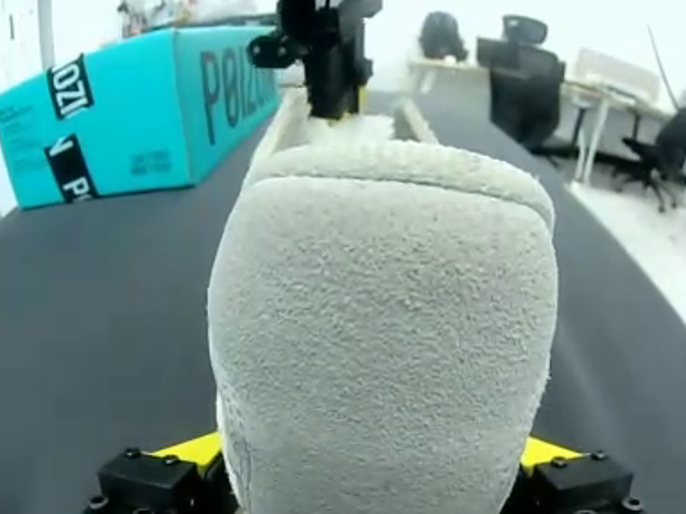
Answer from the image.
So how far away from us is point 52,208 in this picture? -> 349 millimetres.
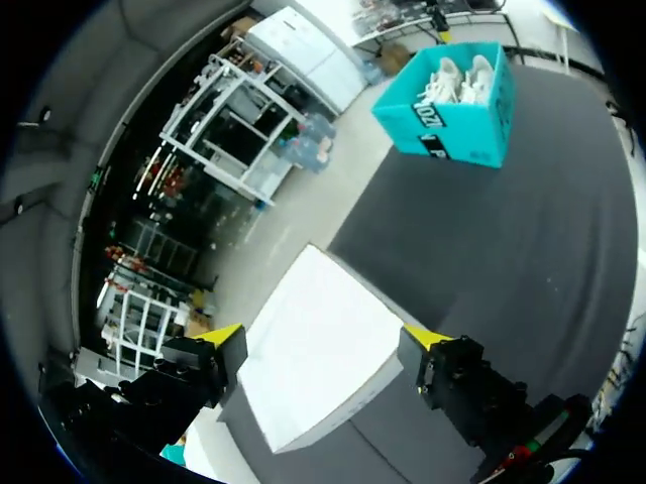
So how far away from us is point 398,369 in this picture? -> 293 millimetres.
